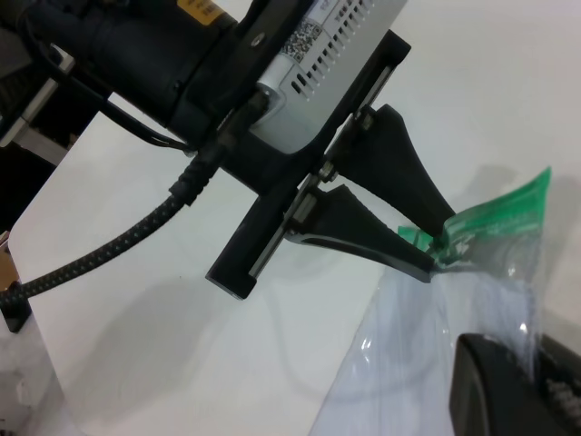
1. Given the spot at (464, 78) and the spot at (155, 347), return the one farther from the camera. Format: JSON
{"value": "spot at (155, 347)"}
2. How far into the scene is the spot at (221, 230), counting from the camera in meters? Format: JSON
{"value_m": 0.528}
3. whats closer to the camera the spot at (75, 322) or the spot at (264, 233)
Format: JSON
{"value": "spot at (264, 233)"}
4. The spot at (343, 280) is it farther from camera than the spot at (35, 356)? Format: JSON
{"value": false}
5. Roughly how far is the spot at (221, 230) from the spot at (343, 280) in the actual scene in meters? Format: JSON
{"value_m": 0.157}
